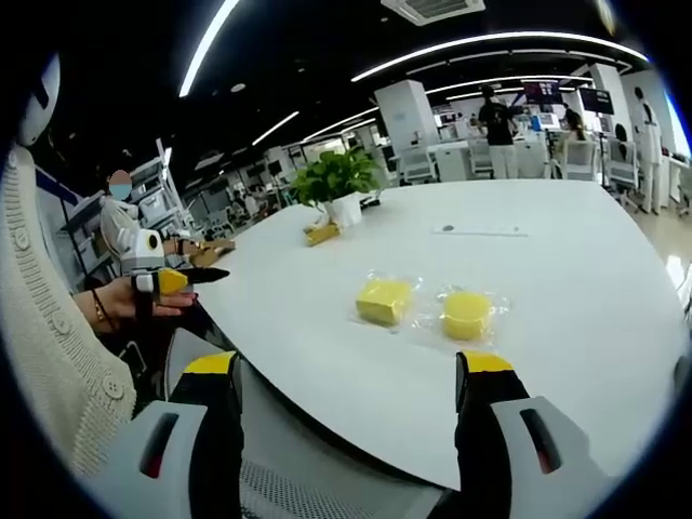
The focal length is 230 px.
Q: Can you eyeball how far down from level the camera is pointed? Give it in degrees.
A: about 25°
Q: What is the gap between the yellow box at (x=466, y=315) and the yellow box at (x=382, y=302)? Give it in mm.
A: about 78 millimetres
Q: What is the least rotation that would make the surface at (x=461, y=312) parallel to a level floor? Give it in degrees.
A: about 4°
